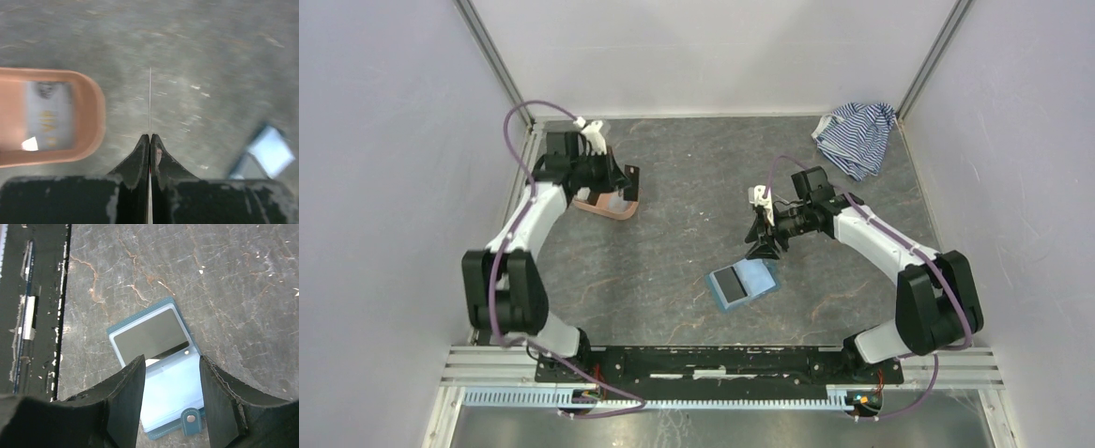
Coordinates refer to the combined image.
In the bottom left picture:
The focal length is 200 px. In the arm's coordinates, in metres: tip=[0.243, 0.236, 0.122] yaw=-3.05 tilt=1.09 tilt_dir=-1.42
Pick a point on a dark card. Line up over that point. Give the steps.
Dark card: at (151, 336)
Where the gripper would land: (183, 366)
Gap right in the image ≈ -0.041 m
Gap up in the image ≈ 0.039 m
Image right, in the arm's axes = (cos(yaw), sin(yaw)) = (cos(-3.05), sin(-3.05)) = (-0.996, -0.091)
Image up, in the arm's axes = (-sin(yaw), cos(yaw)) = (0.091, -0.996)
Move = gap right · image right + gap up · image up = -0.041 · (-0.996, -0.091) + 0.039 · (0.091, -0.996) = (0.044, -0.035) m
New position = tip + move = (0.243, 0.236) + (0.044, -0.035) = (0.287, 0.201) m
Distance to move = √(0.044² + (-0.035)²) = 0.056 m
Lined up before moving (within 0.02 m)? 0.056 ≥ 0.02, so no
